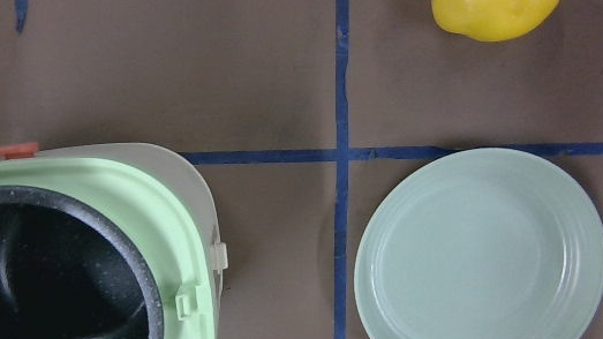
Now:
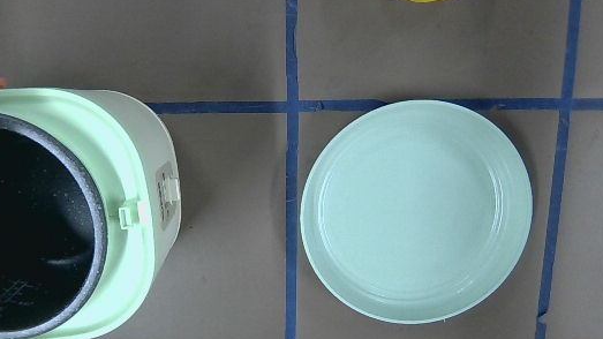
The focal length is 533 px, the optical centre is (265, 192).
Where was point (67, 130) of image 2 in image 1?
[119, 209]
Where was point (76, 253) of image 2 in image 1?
[104, 330]
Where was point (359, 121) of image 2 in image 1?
[421, 172]
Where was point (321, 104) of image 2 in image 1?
[373, 151]
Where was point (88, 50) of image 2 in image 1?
[115, 95]
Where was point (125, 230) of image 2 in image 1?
[182, 320]
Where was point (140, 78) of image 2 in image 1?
[173, 126]
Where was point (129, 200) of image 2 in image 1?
[186, 283]
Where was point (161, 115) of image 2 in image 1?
[199, 167]
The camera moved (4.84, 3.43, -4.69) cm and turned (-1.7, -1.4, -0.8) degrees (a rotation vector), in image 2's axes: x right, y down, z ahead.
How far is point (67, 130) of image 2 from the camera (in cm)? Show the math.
Match in image 1: (119, 209)
Lens distortion: small
Corrected for the turn = (119, 209) rotated by (1.7, 1.4, 0.8) degrees = (133, 191)
Shift in x = 133 - 67 = 66 px
Pixels from centre = 133 - 265 = -132 px
Depth = (focal length * move right - pixels from centre * move ahead) / shift = (533 * 4.84 - (-132) * (-4.69)) / 66 = (2579.72 - 619.08) / 66 = 1960.64 / 66 = 29.7 cm
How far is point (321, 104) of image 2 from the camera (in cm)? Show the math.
Match in image 1: (373, 151)
Lens distortion: small
Corrected for the turn = (373, 151) rotated by (1.7, 1.4, 0.8) degrees = (388, 136)
Shift in x = 388 - 321 = 67 px
Pixels from centre = 388 - 265 = 123 px
Depth = (focal length * move right - pixels from centre * move ahead) / shift = (533 * 4.84 - 123 * (-4.69)) / 67 = (2579.72 - (-576.87)) / 67 = 3156.59 / 67 = 47.1 cm
